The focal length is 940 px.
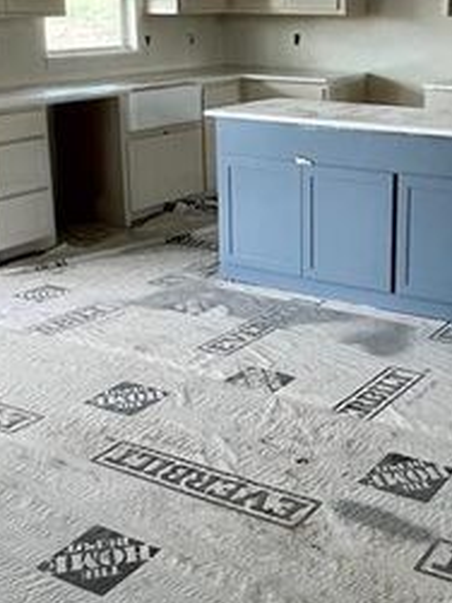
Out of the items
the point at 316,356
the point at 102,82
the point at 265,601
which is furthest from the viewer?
the point at 102,82

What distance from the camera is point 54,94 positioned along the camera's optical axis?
5.63 m

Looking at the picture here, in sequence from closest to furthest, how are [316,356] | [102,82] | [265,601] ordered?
[265,601] < [316,356] < [102,82]

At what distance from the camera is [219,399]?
3.61 meters

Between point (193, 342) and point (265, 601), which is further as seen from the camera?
point (193, 342)

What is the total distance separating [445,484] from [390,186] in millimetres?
1741

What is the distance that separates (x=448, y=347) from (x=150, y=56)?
13.2 ft

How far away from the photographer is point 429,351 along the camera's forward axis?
13.0ft

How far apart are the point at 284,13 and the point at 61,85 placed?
6.44ft

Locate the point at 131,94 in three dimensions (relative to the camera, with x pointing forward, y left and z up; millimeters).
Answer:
(6078, 613, 1350)

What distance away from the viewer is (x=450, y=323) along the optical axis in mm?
4275

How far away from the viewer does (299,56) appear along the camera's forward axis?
742 centimetres

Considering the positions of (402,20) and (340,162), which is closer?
(340,162)

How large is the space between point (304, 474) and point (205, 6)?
16.2ft

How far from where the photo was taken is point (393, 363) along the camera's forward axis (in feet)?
12.7

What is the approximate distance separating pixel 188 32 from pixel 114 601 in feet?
18.6

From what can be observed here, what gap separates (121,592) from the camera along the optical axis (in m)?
2.54

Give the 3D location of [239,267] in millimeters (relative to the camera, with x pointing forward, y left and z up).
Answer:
(4998, -75, 185)

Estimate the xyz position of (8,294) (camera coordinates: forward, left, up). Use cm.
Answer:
(496, 111, 5)

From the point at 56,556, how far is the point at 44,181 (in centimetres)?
330

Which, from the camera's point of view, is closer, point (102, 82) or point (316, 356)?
point (316, 356)

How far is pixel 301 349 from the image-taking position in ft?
13.3

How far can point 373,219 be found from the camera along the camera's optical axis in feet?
14.4
